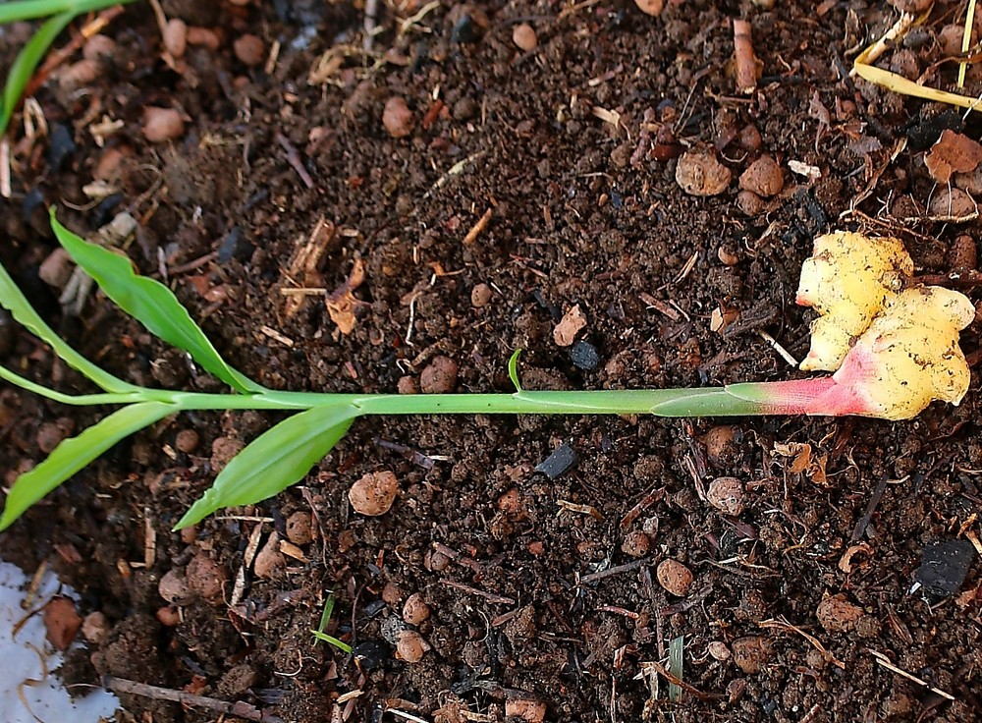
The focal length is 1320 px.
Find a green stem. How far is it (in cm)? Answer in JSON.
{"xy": [475, 402], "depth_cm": 36.1}
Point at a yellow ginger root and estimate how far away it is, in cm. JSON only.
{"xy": [847, 290], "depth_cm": 33.9}
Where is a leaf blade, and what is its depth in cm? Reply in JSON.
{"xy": [149, 305], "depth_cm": 37.7}
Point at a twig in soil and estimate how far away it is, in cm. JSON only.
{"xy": [806, 637], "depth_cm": 34.4}
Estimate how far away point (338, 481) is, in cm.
38.1
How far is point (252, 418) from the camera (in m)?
0.389
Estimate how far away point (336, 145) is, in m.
0.404
